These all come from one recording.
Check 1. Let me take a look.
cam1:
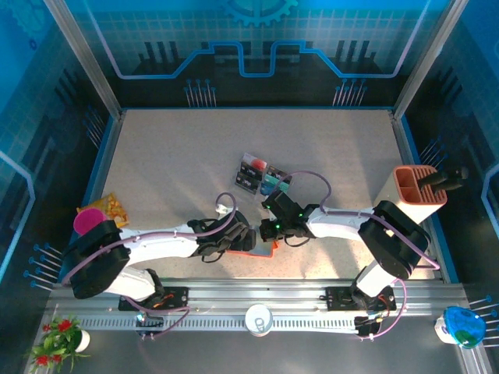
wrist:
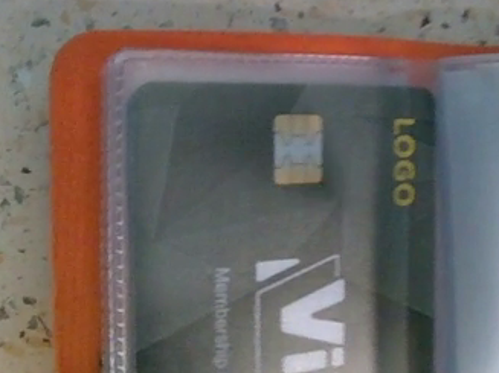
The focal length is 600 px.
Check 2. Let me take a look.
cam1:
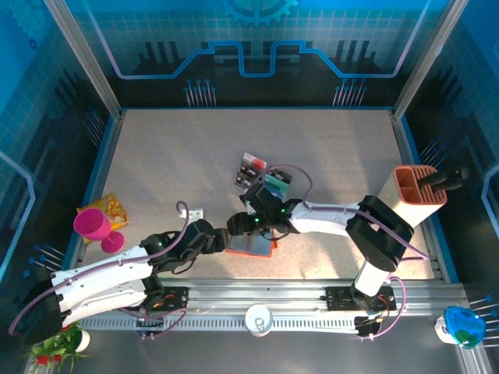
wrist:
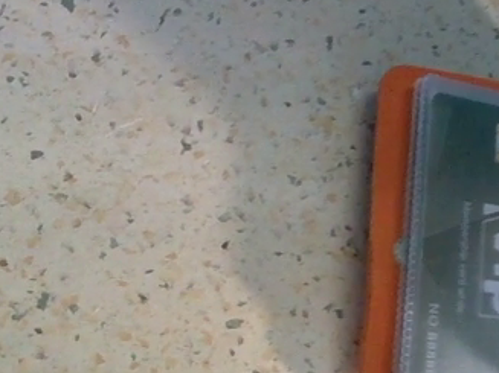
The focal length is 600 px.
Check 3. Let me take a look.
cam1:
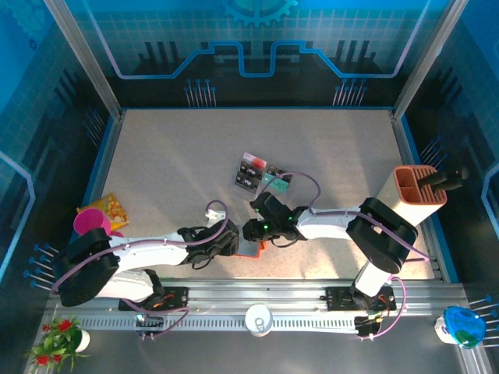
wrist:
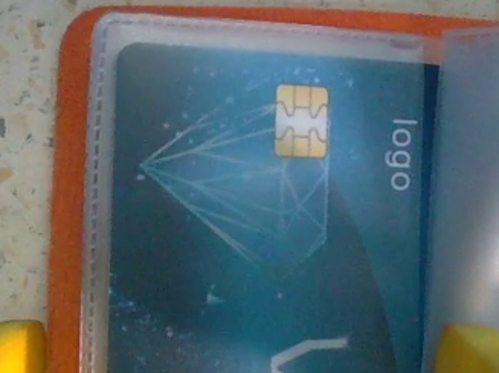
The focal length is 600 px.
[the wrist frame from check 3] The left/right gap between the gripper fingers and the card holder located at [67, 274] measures 1 in left.
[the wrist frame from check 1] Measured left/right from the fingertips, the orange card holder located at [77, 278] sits 1 in left.
